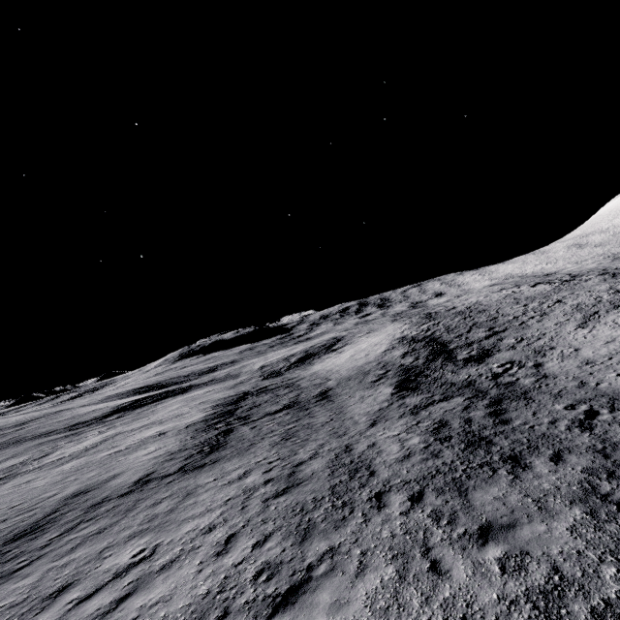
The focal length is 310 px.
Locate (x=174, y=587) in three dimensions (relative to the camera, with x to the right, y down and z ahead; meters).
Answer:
(-2.99, 6.15, 6.87)

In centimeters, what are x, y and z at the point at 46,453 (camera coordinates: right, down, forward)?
(-2020, 1105, 2381)

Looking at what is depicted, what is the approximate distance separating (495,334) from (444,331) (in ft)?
20.7

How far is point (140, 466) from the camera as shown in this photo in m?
15.6

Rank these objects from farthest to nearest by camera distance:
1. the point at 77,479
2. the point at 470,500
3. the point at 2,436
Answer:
the point at 2,436 > the point at 77,479 > the point at 470,500

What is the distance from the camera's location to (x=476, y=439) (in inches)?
426

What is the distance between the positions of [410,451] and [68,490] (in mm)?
15917

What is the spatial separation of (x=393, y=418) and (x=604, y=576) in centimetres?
1004

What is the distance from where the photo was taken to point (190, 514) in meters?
9.88

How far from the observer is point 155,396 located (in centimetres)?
4169

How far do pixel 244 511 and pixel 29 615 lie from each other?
16.6ft

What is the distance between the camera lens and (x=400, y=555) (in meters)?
6.32

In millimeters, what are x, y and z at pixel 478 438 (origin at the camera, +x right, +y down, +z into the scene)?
(5892, 4500, 10867)

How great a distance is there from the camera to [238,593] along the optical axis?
20.6 feet

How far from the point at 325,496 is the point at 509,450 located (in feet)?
19.0

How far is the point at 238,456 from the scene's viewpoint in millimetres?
14047

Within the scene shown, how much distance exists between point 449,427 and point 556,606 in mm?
7867

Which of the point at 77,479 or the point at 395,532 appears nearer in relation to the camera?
the point at 395,532

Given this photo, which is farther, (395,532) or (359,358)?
(359,358)

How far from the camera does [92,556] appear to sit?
8.86m

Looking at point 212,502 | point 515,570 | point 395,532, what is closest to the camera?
point 515,570

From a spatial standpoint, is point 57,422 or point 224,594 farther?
point 57,422

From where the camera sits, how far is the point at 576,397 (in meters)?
12.6
